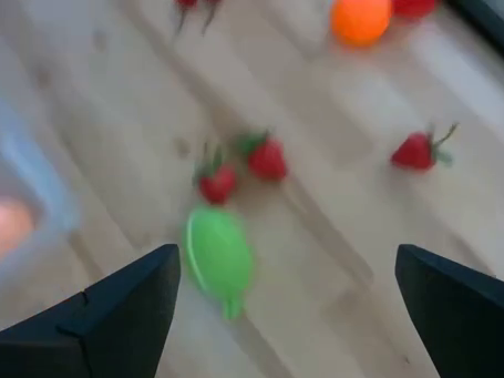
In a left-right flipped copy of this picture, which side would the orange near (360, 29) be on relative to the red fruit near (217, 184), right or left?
left
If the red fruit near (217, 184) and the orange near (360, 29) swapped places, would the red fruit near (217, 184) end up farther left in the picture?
no
